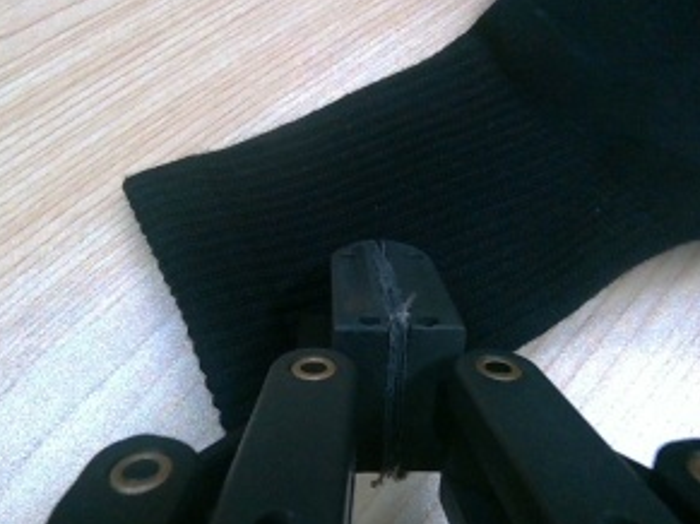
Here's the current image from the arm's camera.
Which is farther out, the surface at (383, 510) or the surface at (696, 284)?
The surface at (696, 284) is the more distant one.
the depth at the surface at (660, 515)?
About 4.9cm from the camera.
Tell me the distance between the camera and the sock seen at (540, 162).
11.4cm.
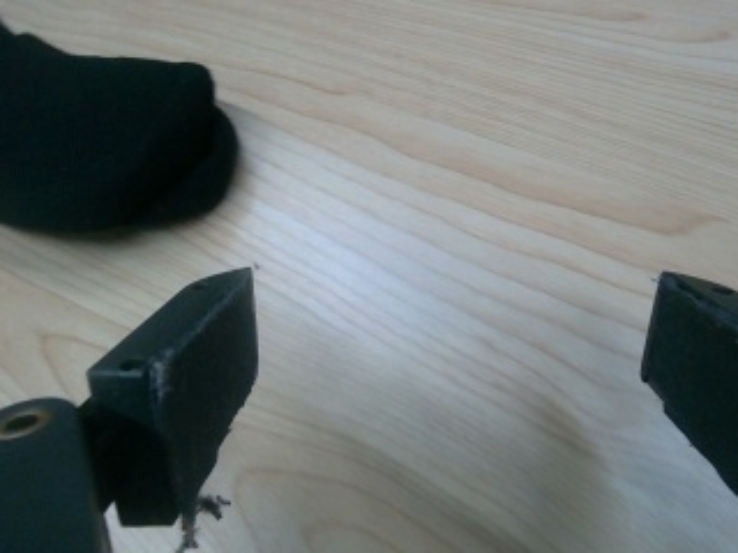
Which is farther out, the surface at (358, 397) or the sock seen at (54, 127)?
The sock seen at (54, 127) is the more distant one.
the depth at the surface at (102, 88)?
About 18.9cm from the camera.
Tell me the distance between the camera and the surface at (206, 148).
18.0cm.
